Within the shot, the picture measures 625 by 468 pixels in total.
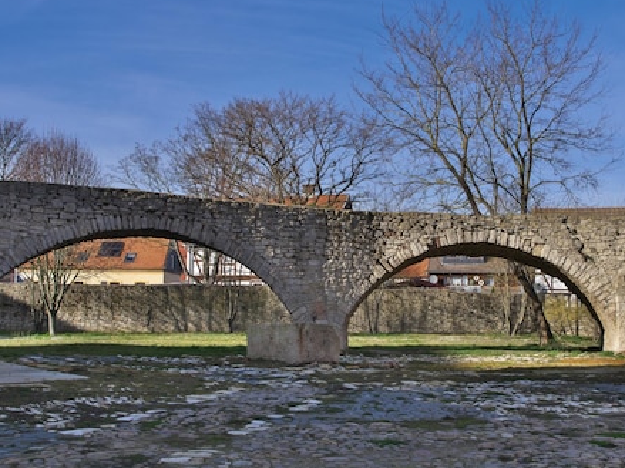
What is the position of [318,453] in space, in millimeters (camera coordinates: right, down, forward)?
(37, 1404, 5610)

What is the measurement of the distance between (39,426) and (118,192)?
10398 mm

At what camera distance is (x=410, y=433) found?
6.51 metres

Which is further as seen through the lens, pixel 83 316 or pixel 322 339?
pixel 83 316

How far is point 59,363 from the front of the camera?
13.3 meters

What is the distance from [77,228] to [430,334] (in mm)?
18716

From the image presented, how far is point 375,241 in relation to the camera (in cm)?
1827

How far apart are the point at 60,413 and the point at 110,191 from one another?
31.8 ft

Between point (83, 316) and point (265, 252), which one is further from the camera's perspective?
point (83, 316)

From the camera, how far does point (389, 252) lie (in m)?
18.3

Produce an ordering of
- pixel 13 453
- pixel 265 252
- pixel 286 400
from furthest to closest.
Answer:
pixel 265 252 > pixel 286 400 > pixel 13 453

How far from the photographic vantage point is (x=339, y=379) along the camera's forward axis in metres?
11.2

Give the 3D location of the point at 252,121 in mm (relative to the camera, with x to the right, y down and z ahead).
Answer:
(-2275, -4291, 33456)

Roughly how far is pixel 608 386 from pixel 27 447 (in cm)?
764

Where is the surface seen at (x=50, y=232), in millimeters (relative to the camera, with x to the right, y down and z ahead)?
(-4698, -26, 15922)

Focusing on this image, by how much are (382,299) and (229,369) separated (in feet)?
70.8

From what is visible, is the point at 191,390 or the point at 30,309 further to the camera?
the point at 30,309

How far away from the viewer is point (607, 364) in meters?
15.4

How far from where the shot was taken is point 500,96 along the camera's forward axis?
2267cm

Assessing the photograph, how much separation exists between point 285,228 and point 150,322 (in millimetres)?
16798

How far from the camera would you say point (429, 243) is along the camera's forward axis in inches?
722

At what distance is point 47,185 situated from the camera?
15936mm

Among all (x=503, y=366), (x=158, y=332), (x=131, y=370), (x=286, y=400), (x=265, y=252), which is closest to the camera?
(x=286, y=400)
